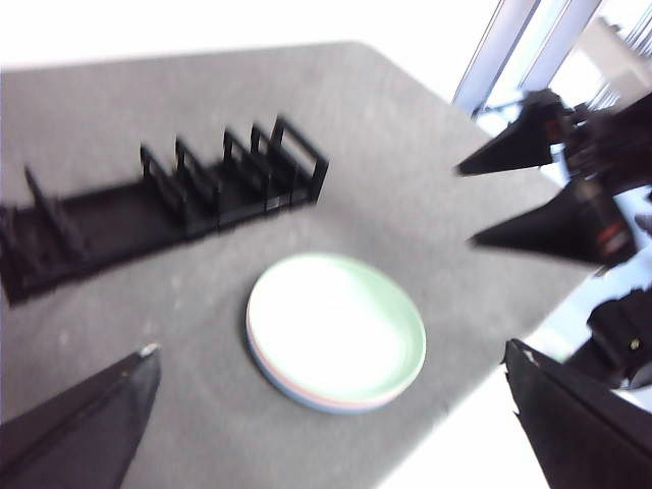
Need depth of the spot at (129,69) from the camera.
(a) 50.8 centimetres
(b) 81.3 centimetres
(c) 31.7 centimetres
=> b
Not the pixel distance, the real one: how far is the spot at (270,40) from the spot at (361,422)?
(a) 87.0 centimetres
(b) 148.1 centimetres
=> a
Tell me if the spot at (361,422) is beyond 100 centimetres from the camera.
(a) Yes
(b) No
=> b
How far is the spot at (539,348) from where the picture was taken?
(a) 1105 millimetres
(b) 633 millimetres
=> b
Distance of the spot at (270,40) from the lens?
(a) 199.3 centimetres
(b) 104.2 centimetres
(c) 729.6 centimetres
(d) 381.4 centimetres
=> b
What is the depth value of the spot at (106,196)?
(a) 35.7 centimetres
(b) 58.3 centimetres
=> b
